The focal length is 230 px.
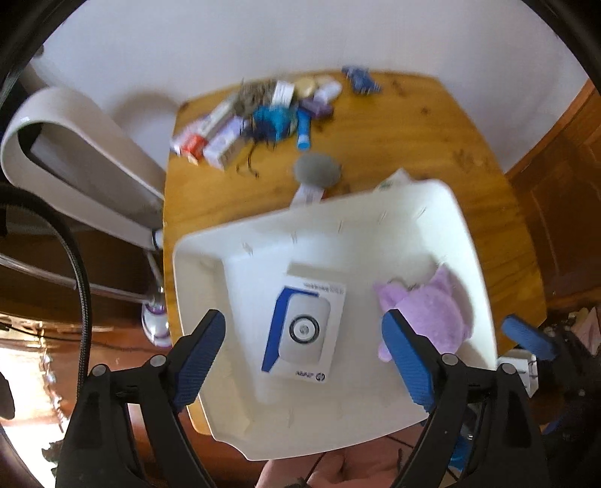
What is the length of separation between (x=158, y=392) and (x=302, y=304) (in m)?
0.239

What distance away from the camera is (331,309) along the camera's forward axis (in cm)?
27.8

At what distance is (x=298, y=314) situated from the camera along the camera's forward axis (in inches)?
11.11

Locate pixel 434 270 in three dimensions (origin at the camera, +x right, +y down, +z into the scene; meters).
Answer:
(0.177, 0.025, 0.265)

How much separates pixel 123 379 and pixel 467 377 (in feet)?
0.393

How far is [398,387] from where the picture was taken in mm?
232

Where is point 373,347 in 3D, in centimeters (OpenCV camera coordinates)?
(9.2, 11.9, 25.6)

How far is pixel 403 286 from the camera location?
26.8cm

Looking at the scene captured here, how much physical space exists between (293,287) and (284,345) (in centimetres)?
7.6

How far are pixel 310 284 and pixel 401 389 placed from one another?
0.184 metres

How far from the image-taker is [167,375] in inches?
2.46

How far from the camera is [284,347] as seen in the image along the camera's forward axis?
0.905 feet

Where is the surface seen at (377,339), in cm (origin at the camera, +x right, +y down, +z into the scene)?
(9.6, 11.0, 25.8)

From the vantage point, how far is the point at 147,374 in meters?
0.059

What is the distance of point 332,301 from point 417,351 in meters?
0.209

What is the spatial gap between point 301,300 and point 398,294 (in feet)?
0.403

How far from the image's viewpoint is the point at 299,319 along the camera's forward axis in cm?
28.1

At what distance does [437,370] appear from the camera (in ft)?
0.204
